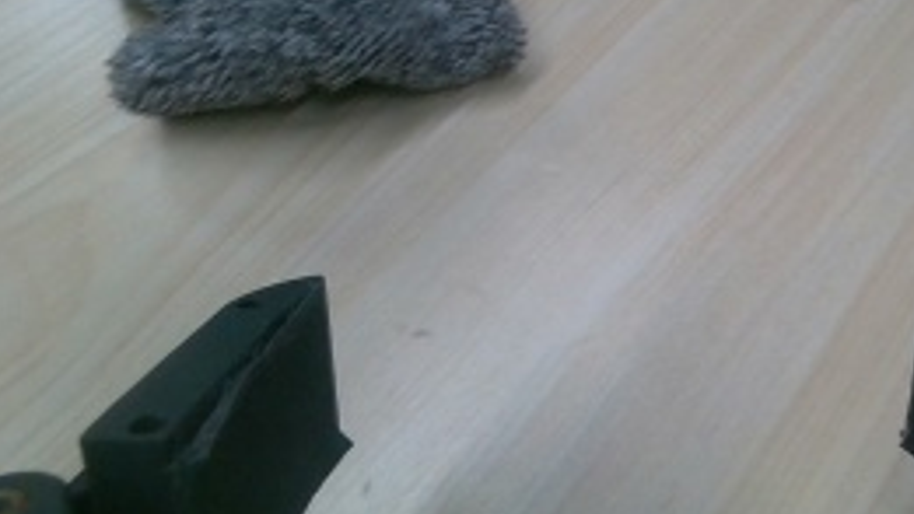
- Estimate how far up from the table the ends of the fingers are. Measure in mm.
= 40
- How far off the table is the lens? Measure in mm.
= 143
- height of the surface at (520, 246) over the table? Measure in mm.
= 0
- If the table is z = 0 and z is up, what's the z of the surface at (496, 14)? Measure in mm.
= 17
